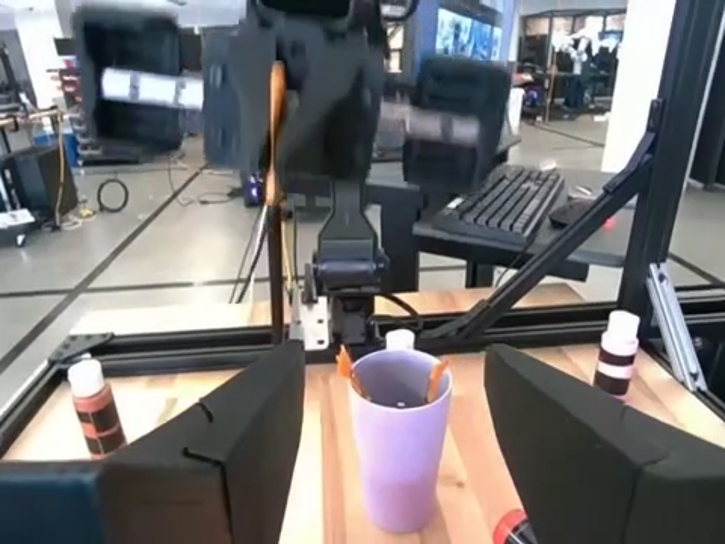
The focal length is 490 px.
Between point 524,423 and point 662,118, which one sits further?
point 662,118

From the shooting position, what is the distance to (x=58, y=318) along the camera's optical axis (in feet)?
8.236

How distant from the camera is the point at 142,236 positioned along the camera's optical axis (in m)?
3.583

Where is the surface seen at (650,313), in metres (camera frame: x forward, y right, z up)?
(0.602, 0.352, -0.051)

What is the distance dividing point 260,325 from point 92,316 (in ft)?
0.905

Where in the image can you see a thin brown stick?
[275, 197]

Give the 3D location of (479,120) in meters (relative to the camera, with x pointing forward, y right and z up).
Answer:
(0.230, 0.055, 0.071)

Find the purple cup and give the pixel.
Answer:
(399,431)

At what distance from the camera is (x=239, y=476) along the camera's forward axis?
6.4 cm

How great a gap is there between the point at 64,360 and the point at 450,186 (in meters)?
0.555

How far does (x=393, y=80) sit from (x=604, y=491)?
0.646ft

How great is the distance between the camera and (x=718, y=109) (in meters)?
3.950

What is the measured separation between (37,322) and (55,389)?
7.596 ft

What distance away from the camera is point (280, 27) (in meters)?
0.208

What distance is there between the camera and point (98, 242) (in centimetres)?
350.8

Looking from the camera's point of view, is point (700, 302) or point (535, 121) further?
point (535, 121)

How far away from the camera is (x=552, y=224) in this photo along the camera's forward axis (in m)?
0.823

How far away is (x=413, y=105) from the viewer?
0.755 ft

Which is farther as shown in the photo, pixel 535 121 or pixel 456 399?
pixel 535 121
